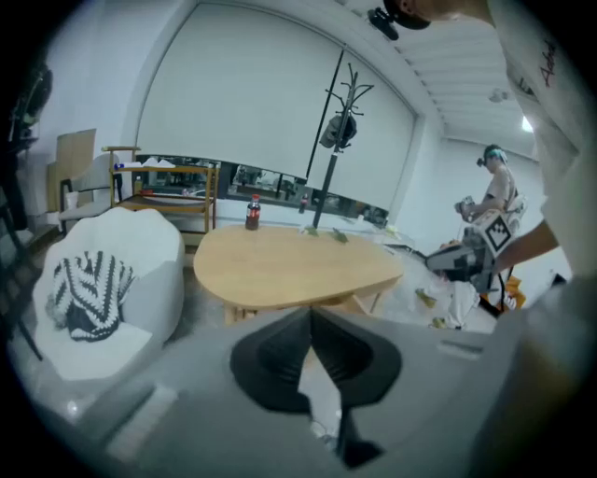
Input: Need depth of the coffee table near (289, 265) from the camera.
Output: The coffee table near (289, 265) sits about 45.1 centimetres away.
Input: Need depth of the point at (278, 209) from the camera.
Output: The point at (278, 209) sits about 145.7 centimetres away.
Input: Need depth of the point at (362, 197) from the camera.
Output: The point at (362, 197) sits about 191.4 centimetres away.
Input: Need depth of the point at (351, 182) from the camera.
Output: The point at (351, 182) sits about 172.4 centimetres away.
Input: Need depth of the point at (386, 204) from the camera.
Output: The point at (386, 204) sits about 223.6 centimetres away.
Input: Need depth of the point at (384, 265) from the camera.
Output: The point at (384, 265) sits about 63.4 centimetres away.
